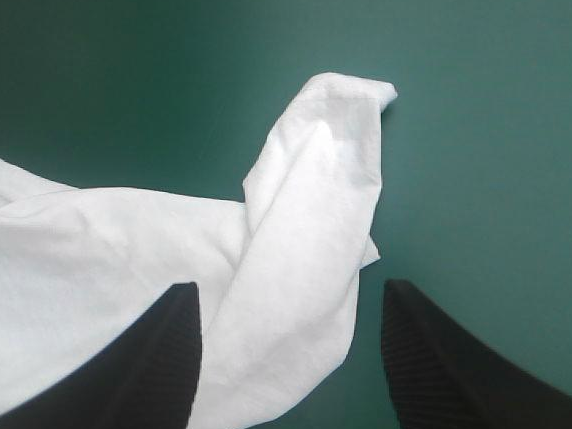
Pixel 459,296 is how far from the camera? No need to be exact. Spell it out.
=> thirty-one centimetres
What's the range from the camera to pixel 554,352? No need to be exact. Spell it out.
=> thirty centimetres
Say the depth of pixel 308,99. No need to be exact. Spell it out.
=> thirty-two centimetres
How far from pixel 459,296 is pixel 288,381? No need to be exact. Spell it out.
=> twelve centimetres
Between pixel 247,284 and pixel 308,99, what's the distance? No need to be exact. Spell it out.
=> thirteen centimetres
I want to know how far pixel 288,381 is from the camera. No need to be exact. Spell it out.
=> thirty-two centimetres
